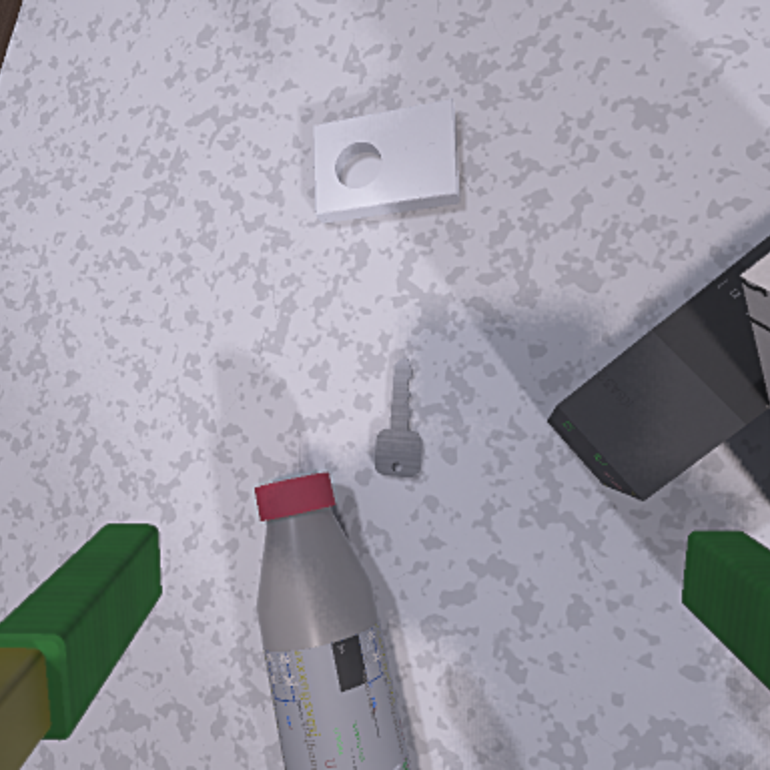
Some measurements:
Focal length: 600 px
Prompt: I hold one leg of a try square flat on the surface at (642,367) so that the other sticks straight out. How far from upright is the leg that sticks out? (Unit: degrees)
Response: About 0 deg

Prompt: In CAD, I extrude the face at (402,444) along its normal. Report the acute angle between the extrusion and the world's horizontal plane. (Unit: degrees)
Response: About 90 deg

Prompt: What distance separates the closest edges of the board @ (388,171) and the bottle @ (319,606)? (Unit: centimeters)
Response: About 11.1 cm

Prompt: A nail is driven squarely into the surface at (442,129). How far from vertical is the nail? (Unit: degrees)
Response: About 2 deg

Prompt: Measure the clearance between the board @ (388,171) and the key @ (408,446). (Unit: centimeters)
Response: About 6.5 cm

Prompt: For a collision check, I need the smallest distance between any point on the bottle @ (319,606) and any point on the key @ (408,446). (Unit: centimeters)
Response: About 1.9 cm

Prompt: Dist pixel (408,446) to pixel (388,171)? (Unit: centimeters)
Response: About 11.5 cm

